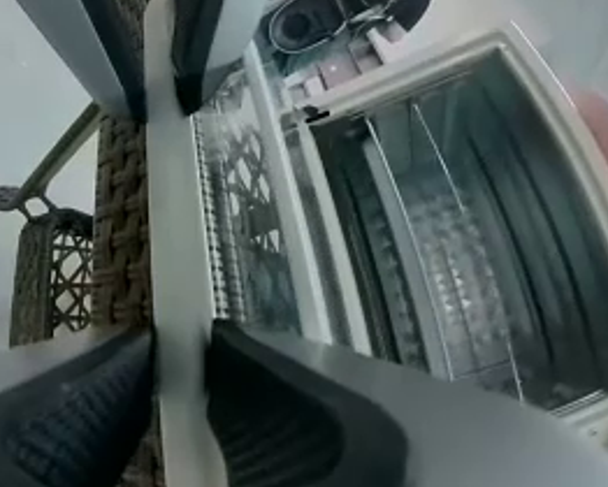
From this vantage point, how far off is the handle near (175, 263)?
12.1 cm or so.
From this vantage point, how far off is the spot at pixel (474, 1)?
286.1 cm or so.
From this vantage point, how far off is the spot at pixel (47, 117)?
73.2 cm or so.
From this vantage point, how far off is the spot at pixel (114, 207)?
15.4 cm or so.
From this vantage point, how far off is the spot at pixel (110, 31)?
8.9 cm or so.
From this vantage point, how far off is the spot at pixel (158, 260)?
12.0 cm or so.
